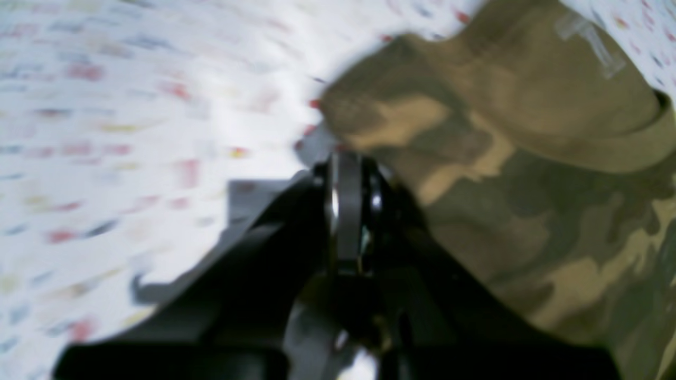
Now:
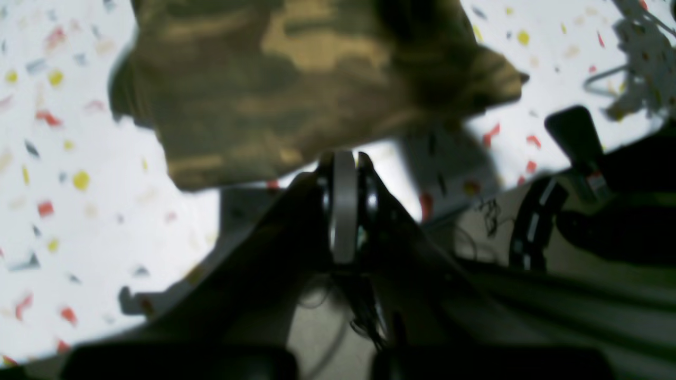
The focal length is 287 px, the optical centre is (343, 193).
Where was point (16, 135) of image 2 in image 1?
out of view
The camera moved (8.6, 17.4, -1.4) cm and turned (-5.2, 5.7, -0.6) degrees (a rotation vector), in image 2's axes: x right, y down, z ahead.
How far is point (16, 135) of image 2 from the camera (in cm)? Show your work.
In image 1: out of view, so can't triangulate
Depth ≈ 17.1 cm
